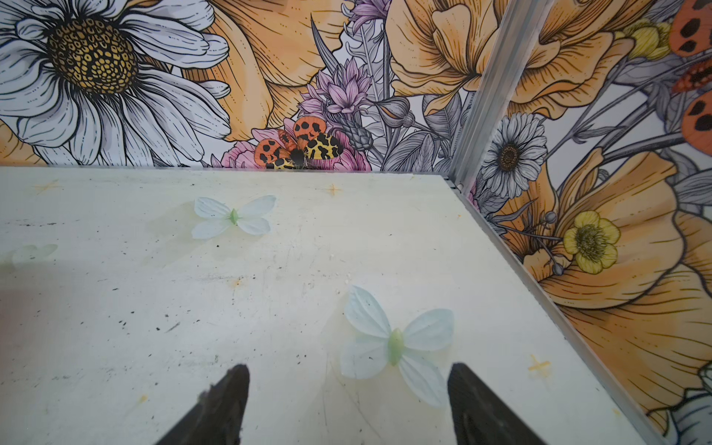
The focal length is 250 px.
(1) From the camera, how far is the point at column 623, row 405? I need it in millimetres.
Solution: 199 millimeters
(2) From the camera, how far is the point at column 635, row 292? I need it in millimetres.
Solution: 244 millimeters
(3) From the camera, how far is the point at column 593, row 226? I need it in millimetres.
Solution: 281 millimeters
(4) From the camera, how far is the point at column 150, row 374? I need it in millimetres.
Solution: 183 millimeters
